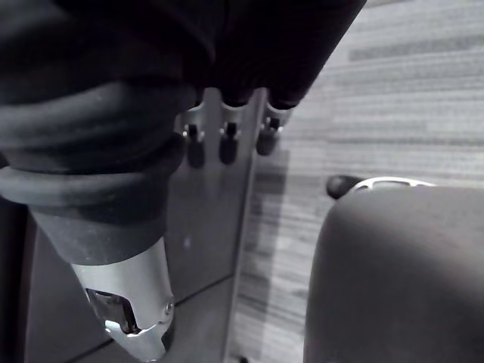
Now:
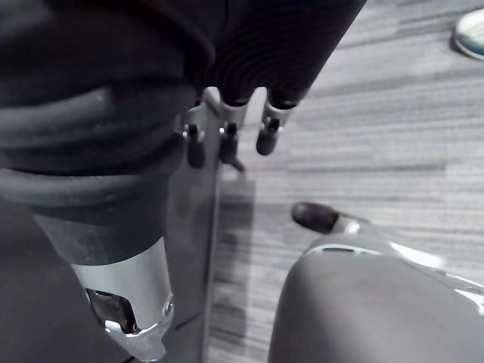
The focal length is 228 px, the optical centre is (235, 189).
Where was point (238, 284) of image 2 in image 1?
[264, 254]
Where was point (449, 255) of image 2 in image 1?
out of view
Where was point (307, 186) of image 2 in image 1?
[346, 158]
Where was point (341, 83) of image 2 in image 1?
[397, 41]
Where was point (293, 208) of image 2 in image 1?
[329, 181]
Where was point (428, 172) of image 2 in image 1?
out of view
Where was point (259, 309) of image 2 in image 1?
[284, 280]
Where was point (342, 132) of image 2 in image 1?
[393, 99]
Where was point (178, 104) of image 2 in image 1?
on the gripper
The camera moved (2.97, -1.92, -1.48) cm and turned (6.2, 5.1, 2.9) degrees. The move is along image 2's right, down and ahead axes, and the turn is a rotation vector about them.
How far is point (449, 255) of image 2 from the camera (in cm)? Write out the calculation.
Match in image 1: out of view, so can't triangulate
Estimated depth ≈ 48.2 cm
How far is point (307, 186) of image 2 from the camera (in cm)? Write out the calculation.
Match in image 1: (346, 158)
Lens distortion: small
With the camera's turn undone = (346, 158) rotated by (-6.2, -5.1, -2.9) degrees = (320, 179)
Parallax in x = 320 - 307 = 13 px
Pixels from centre = 320 - 235 = 85 px
Depth = (focal length * move right - pixels from centre * move ahead) / parallax = (228 * 2.97 - 85 * (-1.48)) / 13 = (677.16 - (-125.8)) / 13 = 802.96 / 13 = 61.8 cm
